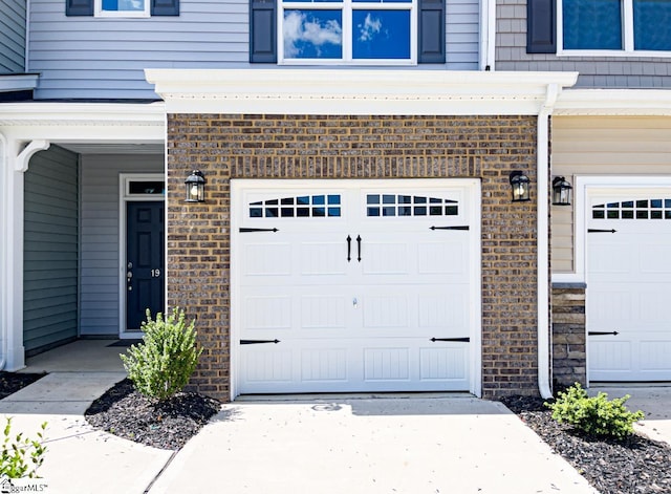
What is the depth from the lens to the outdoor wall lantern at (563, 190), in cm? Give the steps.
Edges: (562, 176), (562, 205)
Actual size across the line of sight ≈ 32.0 cm
Size in pixels = 205 - 176 = 29 px
Focal length ≈ 550 px
Distance from the camera = focal length · actual size / size in pixels = 550 · 32.0 / 29 = 606.9 cm
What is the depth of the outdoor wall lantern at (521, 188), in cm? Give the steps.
Edges: (519, 170), (519, 202)
Actual size across the line of sight ≈ 31.6 cm
Size in pixels = 202 - 170 = 32 px
Distance from the camera = focal length · actual size / size in pixels = 550 · 31.6 / 32 = 543.1 cm
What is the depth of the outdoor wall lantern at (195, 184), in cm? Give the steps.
Edges: (195, 170), (195, 202)
Actual size across the line of sight ≈ 32.0 cm
Size in pixels = 202 - 170 = 32 px
Distance from the camera = focal length · actual size / size in pixels = 550 · 32.0 / 32 = 550.0 cm
